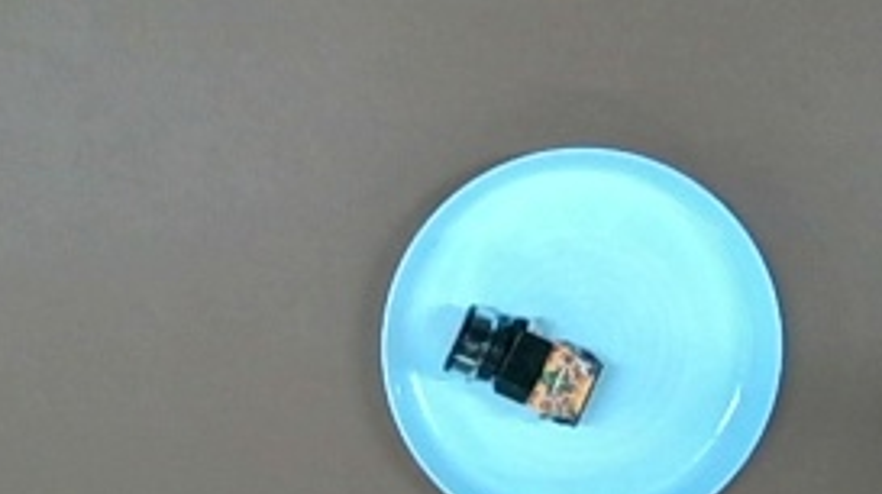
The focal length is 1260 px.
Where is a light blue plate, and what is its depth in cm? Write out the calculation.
Pixel: (602, 247)
Opposite edges: (382, 347), (783, 347)
Span in the image = 783 − 382 = 401 px
Actual span ≈ 18.6 cm
Distance = focal length × actual span ÷ span in the image = 1260 × 18.6 ÷ 401 = 58.4 cm
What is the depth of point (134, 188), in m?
0.600
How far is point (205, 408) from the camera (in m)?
0.605
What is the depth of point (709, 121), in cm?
59.5
